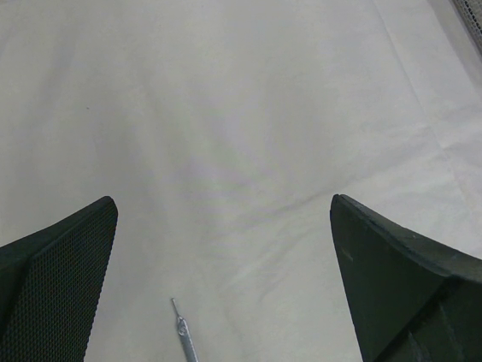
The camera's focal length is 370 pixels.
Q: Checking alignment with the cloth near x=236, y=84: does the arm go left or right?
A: right
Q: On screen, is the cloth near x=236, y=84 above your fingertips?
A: yes
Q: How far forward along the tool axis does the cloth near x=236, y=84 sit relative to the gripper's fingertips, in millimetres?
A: 232
